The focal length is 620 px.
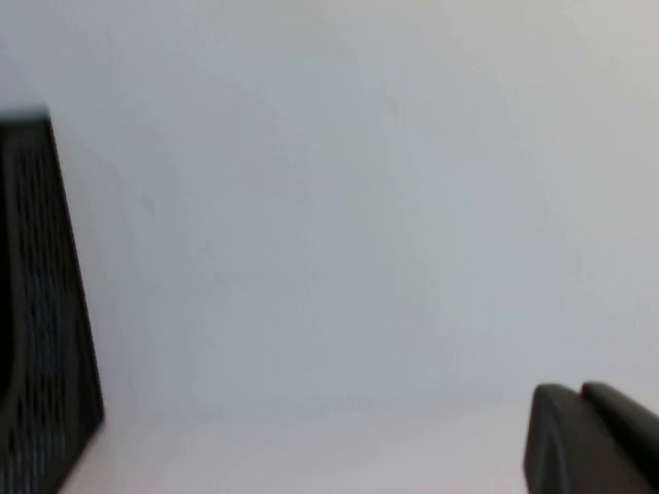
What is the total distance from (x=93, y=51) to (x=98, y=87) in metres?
0.030

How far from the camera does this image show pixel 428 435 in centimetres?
55.3

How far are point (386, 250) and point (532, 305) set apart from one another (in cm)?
15.1

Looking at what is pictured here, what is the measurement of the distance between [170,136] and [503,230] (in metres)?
0.316

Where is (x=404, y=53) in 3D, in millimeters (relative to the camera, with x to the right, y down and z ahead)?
(66, -178, 537)

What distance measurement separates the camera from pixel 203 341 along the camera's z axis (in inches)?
24.55

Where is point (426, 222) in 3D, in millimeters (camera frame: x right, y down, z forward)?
(93, -35, 583)

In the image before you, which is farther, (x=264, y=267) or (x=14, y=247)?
(x=264, y=267)

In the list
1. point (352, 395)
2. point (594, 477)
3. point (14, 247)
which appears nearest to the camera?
point (594, 477)

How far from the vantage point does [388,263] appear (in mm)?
596

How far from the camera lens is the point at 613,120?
0.551 m

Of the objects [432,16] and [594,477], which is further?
[432,16]

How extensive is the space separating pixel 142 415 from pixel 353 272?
0.253 meters

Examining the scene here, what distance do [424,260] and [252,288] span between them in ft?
0.551

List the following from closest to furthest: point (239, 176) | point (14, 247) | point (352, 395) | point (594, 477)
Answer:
point (594, 477) < point (14, 247) < point (239, 176) < point (352, 395)

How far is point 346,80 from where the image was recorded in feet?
1.787

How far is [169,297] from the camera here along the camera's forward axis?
611 millimetres

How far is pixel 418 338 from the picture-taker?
0.617m

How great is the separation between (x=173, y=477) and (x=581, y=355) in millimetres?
398

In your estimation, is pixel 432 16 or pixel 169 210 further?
pixel 169 210

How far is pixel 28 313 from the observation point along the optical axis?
1.676 ft

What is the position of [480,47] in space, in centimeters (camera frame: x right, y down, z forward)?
(13.0, -18.1, 53.4)

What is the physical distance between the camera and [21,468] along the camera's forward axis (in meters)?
0.488
